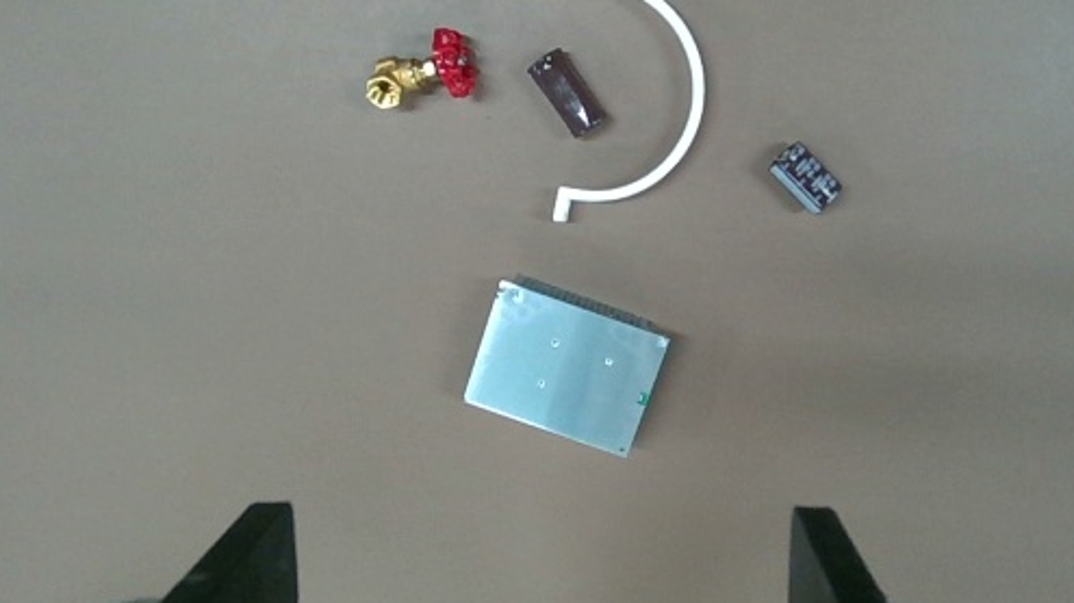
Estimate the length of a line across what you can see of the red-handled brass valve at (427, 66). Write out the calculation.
Real size ≈ 7.6 cm
Edge pixels: (371, 75), (473, 59)
Size in pixels = √((473 - 371)² + (75 - 59)²) = 103 px
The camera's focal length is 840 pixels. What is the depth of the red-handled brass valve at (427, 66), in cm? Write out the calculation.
Distance from the camera = focal length × real size / size in pixels = 840 × 7.6 / 103 = 62.0 cm
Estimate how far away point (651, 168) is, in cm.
63.1
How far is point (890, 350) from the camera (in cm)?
63.8
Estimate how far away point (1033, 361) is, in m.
0.631
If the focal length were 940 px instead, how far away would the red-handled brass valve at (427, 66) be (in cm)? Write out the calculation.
Distance from the camera = focal length × real size / size in pixels = 940 × 7.6 / 103 = 69.4 cm
